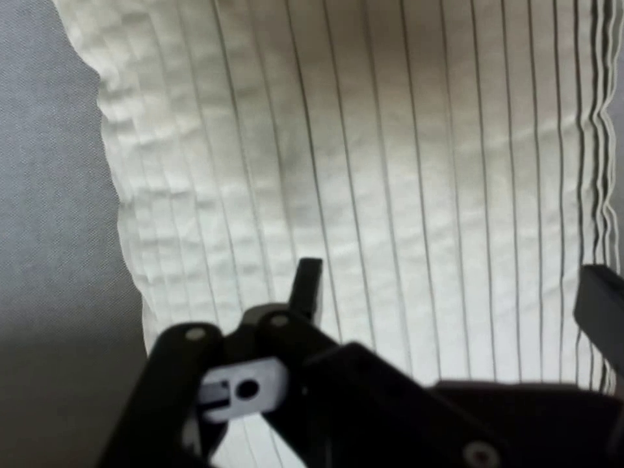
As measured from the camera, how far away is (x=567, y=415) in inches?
3.34

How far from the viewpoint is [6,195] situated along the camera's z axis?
12.43 inches

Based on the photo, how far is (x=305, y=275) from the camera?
0.15m

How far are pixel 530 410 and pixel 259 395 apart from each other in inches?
2.46

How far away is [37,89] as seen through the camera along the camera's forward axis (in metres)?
0.30

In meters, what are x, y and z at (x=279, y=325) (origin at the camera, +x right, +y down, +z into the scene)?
(-0.008, 0.022, 0.115)

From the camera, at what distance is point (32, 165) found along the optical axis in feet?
1.03

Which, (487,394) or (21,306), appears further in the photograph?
(21,306)

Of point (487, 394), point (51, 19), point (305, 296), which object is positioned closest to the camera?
point (487, 394)

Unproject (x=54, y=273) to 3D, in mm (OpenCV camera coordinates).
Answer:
(-166, 26, 326)

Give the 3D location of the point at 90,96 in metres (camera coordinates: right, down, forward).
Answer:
(-0.135, -0.084, 0.306)

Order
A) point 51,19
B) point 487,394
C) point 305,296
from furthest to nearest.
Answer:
point 51,19 > point 305,296 > point 487,394

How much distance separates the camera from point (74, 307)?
1.087 feet

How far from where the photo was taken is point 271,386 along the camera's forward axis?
0.12 m

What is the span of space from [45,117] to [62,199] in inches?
2.01

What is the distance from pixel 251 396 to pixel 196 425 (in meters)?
0.03

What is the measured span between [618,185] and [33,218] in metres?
0.40

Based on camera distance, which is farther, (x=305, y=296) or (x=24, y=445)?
(x=24, y=445)

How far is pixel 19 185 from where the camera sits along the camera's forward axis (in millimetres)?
315

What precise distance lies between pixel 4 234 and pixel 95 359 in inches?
3.91

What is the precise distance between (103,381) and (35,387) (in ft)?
0.15

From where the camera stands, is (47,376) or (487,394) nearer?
(487,394)

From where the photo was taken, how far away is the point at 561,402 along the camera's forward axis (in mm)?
89
